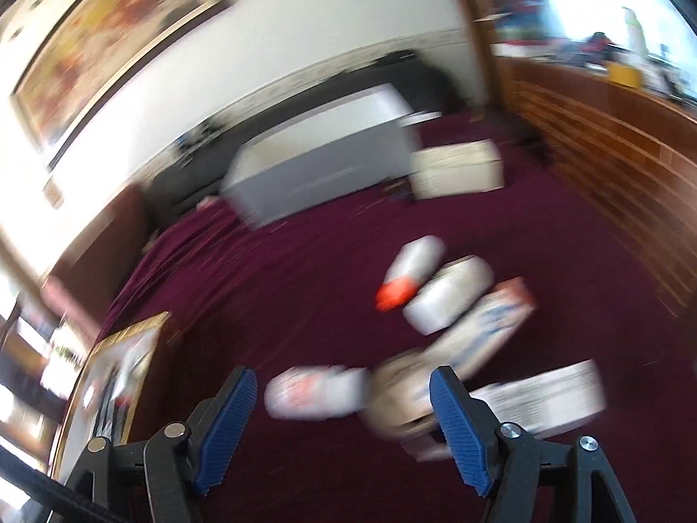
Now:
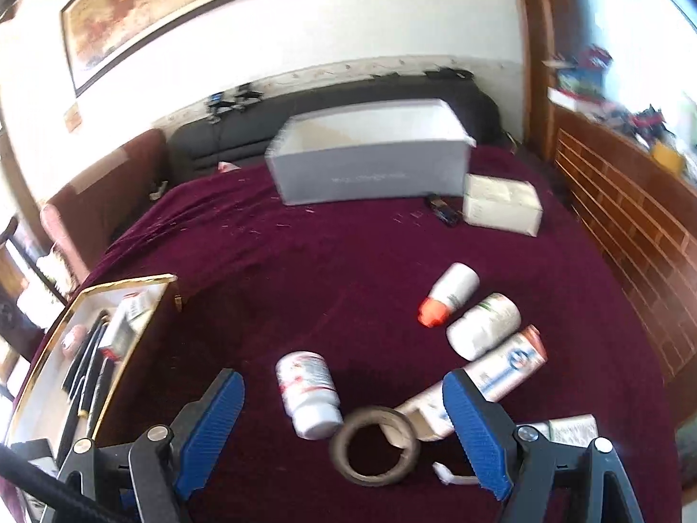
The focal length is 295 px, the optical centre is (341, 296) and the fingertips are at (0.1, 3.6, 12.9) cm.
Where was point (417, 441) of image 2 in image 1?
[393, 427]
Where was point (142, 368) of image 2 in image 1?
[151, 407]
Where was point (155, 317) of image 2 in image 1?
[156, 356]
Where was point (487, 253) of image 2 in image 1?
[451, 220]
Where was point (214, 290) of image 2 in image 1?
[203, 322]
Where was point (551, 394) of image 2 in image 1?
[541, 347]
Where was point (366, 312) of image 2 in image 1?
[336, 307]
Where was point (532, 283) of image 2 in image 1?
[501, 237]
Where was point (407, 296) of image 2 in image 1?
[373, 283]
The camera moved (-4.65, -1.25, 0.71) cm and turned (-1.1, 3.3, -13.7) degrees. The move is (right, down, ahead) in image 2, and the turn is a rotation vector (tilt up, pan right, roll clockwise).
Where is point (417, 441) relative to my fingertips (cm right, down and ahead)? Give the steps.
In image 1: (393, 427)
Lens distortion: too large to triangulate
Estimated depth ≈ 17.1 cm
Right of the camera ≈ 5.0 cm
Down from the camera ≈ 9.4 cm
From the fingertips = (right, down, depth) - fingertips = (5.0, 9.4, 17.1) - (0.1, 3.6, 12.9) = (4.9, 5.8, 4.2) cm
Between the fingers? no
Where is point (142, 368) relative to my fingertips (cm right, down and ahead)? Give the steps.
In image 1: (151, 407)
Lens distortion: too large to triangulate
Estimated depth ≈ 24.7 cm
Right of the camera ≈ -20.4 cm
Down from the camera ≈ 7.4 cm
From the fingertips = (right, down, depth) - fingertips = (-20.4, 7.4, 24.7) - (0.1, 3.6, 12.9) = (-20.5, 3.8, 11.8) cm
Between the fingers? no
